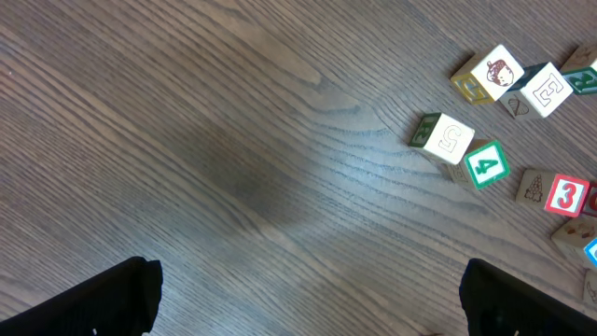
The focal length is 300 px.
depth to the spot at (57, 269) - 250mm
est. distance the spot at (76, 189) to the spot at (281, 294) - 191mm
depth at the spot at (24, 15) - 228mm
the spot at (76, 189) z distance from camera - 244mm
